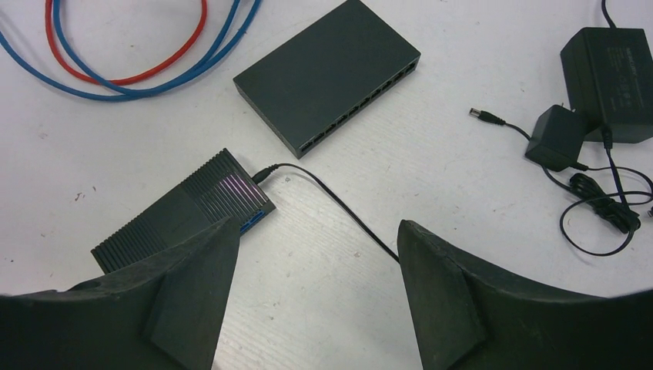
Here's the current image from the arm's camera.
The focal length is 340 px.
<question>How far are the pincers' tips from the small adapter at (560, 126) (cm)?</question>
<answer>27.0</answer>
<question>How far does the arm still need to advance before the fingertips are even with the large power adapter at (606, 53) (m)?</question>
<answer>0.210</answer>
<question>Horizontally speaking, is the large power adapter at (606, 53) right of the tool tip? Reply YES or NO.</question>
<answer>YES</answer>
